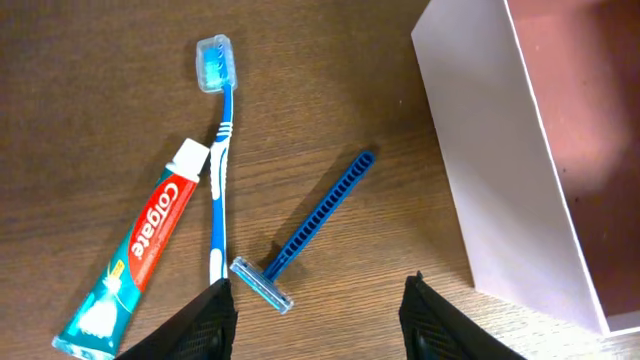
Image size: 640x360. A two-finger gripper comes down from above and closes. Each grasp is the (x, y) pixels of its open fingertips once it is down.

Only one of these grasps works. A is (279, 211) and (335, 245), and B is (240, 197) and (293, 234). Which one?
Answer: A

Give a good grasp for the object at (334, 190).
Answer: [[284, 221], [316, 252]]

